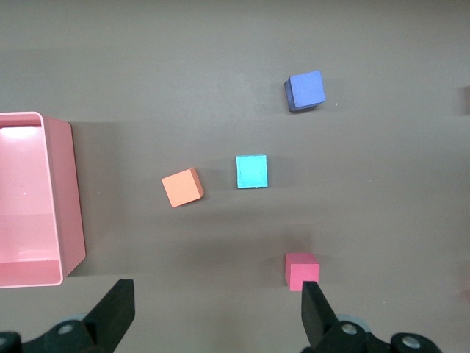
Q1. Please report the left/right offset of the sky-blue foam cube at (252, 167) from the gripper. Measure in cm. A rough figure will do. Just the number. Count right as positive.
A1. 4

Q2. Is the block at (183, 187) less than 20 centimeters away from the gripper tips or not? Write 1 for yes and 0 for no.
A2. 0

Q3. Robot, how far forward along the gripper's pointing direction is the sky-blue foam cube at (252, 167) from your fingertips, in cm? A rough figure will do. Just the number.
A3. 39

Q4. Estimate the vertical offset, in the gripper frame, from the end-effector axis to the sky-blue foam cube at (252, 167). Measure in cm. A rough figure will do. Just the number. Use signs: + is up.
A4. 5

